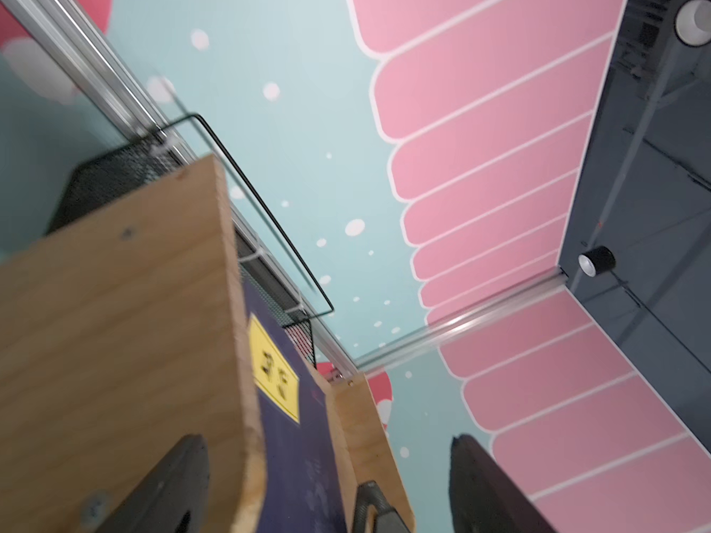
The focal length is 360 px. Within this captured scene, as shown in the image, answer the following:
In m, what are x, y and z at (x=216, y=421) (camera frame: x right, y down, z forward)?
(-0.048, 0.050, 0.121)

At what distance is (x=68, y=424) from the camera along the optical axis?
0.133 meters

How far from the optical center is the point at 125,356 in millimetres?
143

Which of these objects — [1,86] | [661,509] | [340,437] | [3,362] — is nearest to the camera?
[3,362]

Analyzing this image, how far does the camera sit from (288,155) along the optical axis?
40.3 centimetres

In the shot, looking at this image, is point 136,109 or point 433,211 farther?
point 433,211

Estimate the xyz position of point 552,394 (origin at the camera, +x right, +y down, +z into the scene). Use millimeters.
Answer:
(376, 229, 738)

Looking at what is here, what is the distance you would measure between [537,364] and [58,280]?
813mm

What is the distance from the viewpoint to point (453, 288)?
2.501ft

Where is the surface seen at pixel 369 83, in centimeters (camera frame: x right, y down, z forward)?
(1.4, -18.5, 38.1)

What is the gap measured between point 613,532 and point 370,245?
575 mm

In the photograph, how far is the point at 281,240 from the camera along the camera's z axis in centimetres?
48.8

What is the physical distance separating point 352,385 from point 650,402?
56.0cm

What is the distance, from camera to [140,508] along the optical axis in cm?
6.5

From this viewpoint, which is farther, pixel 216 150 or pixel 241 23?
pixel 216 150

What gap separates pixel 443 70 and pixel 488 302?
0.554m

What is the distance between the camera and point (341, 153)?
0.430 meters

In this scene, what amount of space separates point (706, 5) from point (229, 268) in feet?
6.371

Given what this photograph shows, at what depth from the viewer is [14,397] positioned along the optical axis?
0.479 ft

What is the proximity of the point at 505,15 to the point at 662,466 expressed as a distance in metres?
0.704

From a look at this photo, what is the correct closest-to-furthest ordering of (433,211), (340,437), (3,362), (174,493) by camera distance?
(174,493) → (3,362) → (340,437) → (433,211)

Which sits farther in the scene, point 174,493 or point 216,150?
point 216,150

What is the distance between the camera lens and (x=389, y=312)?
2.433 ft
